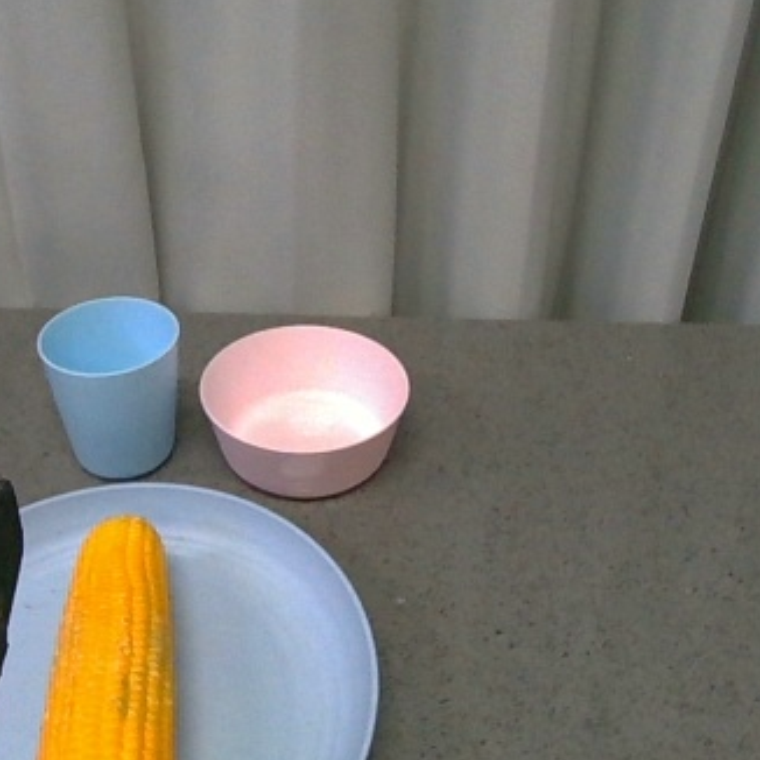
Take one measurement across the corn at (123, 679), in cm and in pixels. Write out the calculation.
True span ≈ 4.9 cm
Edge pixels: (50, 679), (176, 679)
Span in pixels = 176 - 50 = 126 px
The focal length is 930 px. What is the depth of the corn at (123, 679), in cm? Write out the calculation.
Depth = focal length × true span / span in pixels = 930 × 4.9 / 126 = 36.2 cm
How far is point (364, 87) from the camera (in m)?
0.594
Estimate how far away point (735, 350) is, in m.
0.634
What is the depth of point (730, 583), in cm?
45.6
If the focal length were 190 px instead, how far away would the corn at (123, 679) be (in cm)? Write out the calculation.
Depth = focal length × true span / span in pixels = 190 × 4.9 / 126 = 7.4 cm
